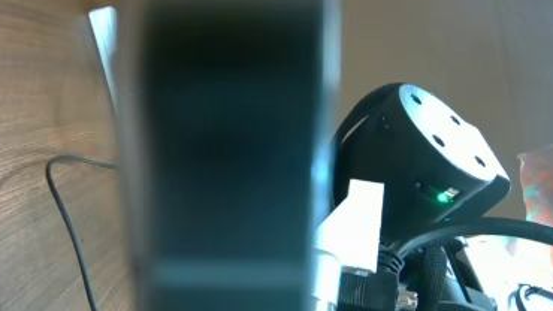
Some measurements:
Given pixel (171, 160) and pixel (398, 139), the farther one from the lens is pixel (398, 139).
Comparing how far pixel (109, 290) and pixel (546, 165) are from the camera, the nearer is pixel (109, 290).
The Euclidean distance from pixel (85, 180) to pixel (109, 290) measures 112 millimetres.
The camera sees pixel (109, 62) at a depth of 599 millimetres.
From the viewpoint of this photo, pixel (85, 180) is 467 millimetres away.
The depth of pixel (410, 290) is 240 millimetres.
